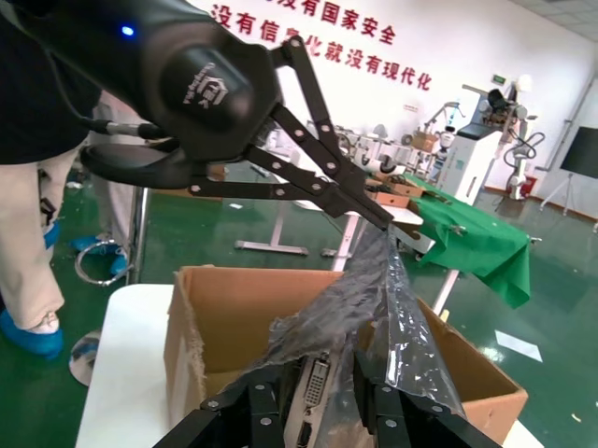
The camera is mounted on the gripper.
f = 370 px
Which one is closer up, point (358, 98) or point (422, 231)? point (422, 231)
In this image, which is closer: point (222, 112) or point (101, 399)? point (222, 112)
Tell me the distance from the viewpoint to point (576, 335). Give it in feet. ~8.6 ft
